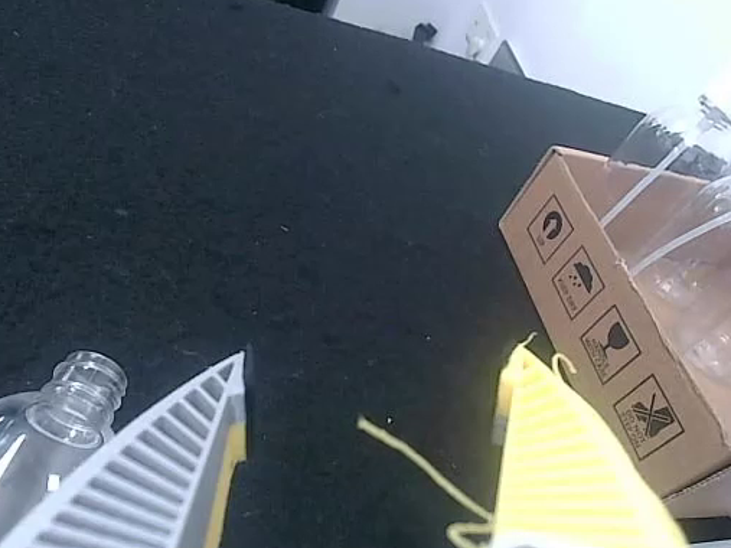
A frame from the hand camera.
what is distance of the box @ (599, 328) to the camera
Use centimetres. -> The camera is 29.1 centimetres from the box @ (599, 328).
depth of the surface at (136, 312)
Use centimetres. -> 24.8 centimetres, roughly.
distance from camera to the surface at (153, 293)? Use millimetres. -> It's about 258 millimetres away.
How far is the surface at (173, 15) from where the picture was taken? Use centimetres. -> Estimated at 39.1 centimetres.
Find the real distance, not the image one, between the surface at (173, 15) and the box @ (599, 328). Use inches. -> I'd say 11.8 inches.
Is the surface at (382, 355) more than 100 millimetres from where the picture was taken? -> yes
